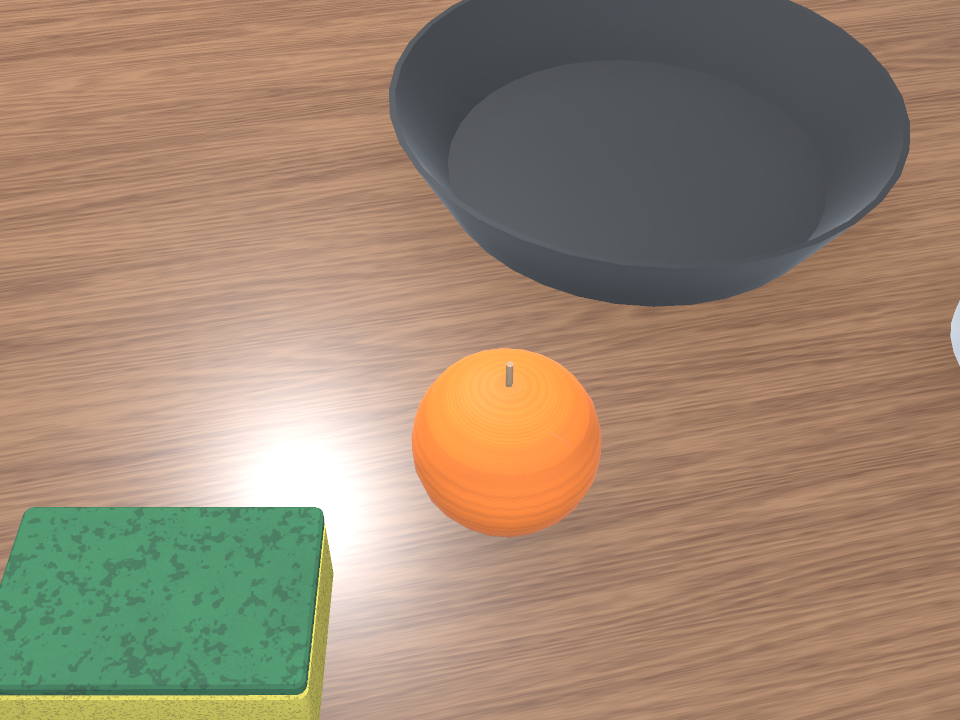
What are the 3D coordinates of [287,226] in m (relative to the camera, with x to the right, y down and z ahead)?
(-0.090, -0.063, 0.514)

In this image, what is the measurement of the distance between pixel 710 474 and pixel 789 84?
0.251 metres

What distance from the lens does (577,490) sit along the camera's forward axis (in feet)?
1.216

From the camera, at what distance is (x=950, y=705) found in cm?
35.7

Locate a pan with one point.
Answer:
(648, 139)

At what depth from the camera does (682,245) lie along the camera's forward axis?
0.501 meters

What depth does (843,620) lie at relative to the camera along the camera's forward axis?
37.7cm

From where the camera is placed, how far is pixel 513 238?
446 millimetres

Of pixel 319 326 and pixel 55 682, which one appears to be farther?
pixel 319 326

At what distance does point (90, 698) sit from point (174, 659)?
0.089ft

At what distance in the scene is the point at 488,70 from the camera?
0.579 meters

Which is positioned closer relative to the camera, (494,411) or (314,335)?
(494,411)

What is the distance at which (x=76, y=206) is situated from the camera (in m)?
0.522

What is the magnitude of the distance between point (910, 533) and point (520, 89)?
308mm

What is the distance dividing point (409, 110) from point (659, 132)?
0.432ft

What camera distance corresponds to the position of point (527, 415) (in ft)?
1.180

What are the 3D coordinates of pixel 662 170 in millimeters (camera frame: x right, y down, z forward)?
(90, -93, 538)
